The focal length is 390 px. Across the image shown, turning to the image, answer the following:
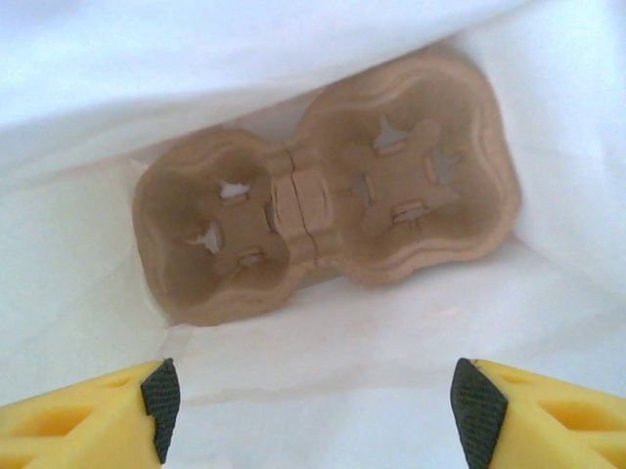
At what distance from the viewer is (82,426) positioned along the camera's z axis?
6.2cm

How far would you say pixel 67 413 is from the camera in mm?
70

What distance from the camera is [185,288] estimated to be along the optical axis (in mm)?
283

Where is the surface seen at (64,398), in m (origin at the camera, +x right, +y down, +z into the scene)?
(-0.046, 0.030, 0.071)

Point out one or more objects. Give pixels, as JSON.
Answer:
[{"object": "empty carrier", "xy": [323, 187]}]

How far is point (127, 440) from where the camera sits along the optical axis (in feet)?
0.230

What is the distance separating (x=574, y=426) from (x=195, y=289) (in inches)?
9.92

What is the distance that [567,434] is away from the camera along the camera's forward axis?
0.058 m

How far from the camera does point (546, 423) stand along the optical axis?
0.200ft

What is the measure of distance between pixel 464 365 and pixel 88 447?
0.075 m

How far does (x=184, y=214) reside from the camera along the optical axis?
0.278m

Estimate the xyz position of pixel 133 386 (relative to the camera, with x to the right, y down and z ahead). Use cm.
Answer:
(-3.5, 3.0, 7.6)

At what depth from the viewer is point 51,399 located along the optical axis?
0.071m
